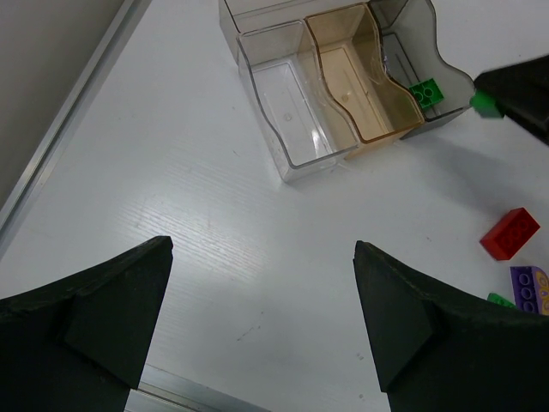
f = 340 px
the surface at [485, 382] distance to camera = 0.059 m
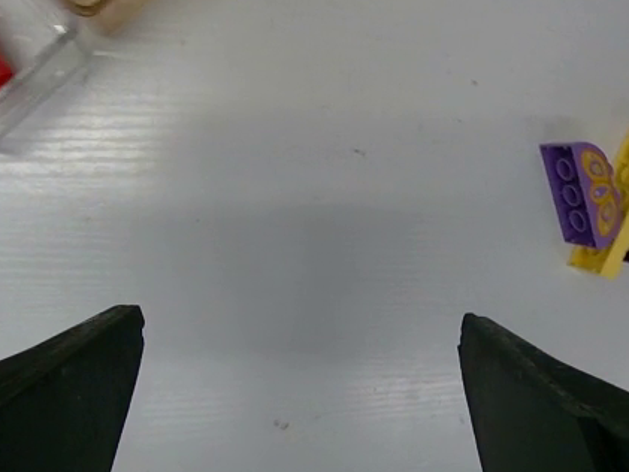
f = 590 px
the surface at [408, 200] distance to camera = 0.331 m
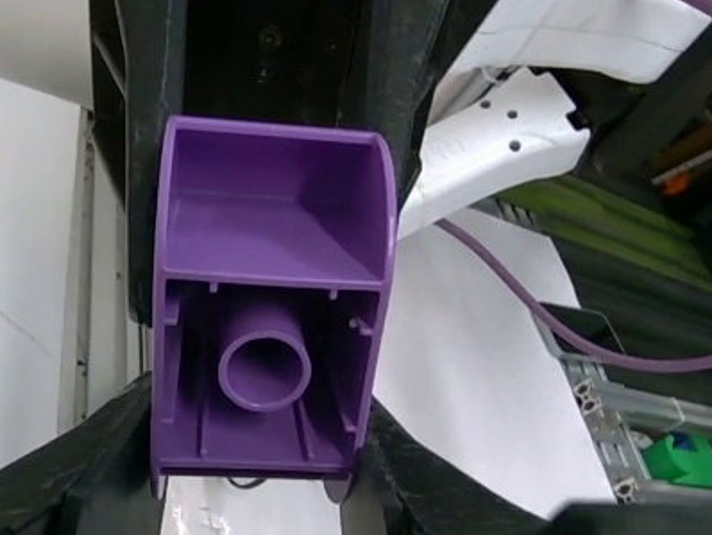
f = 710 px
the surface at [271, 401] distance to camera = 0.101 m
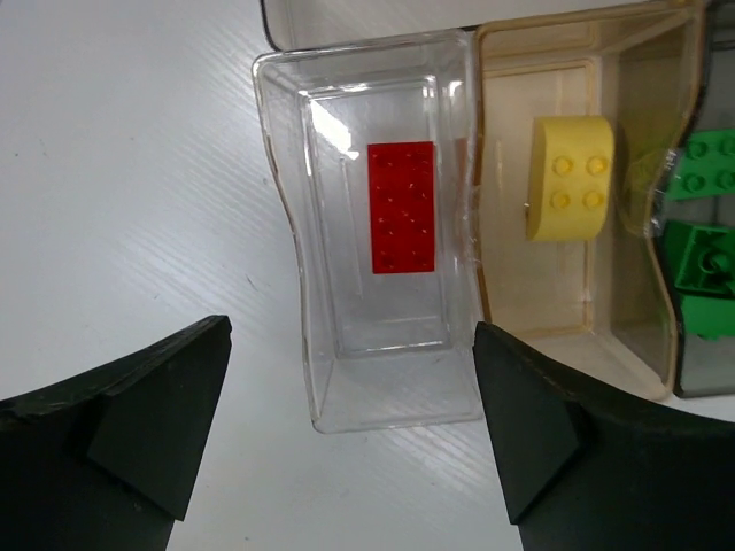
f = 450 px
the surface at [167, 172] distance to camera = 0.237 m
